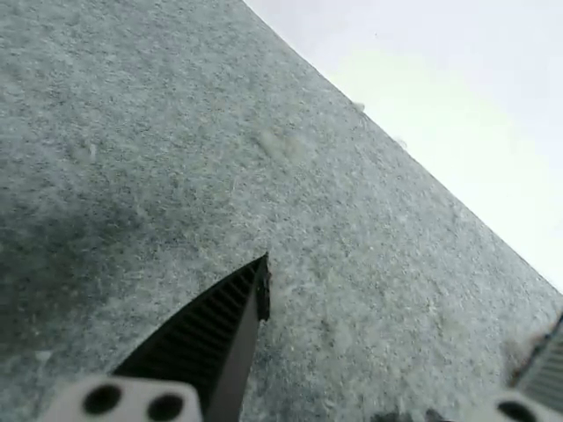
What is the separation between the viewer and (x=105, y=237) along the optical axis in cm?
19.8

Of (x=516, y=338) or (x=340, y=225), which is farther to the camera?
(x=516, y=338)

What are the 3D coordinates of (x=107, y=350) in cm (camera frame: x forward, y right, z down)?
(17.1, -7.4, 5.9)

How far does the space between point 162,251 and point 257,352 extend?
0.242ft

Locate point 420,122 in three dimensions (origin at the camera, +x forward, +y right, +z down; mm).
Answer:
(428, 151, -96)

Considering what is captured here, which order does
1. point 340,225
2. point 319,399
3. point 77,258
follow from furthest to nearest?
point 340,225 > point 319,399 > point 77,258

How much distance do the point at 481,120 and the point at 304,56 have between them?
195mm

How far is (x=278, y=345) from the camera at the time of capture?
220mm

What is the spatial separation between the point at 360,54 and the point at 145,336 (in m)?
0.35

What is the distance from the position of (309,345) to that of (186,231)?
97 millimetres

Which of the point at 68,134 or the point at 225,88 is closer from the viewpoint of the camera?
the point at 68,134

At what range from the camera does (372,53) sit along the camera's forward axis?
1.328 feet

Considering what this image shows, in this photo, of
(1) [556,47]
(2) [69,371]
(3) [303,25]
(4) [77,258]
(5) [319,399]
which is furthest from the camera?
(3) [303,25]

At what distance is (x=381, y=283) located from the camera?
299 millimetres

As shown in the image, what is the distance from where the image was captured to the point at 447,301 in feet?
1.10

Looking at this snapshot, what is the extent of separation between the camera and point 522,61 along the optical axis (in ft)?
1.19

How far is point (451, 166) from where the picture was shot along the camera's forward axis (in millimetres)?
444

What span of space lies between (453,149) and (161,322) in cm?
36.4

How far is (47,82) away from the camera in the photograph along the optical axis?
22.9 cm

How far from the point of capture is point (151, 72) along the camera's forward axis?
0.28m

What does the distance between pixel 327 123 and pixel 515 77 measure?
0.18 m

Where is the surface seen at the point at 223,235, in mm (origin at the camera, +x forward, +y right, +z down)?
(240, -35, 14)

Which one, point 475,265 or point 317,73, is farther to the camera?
point 317,73
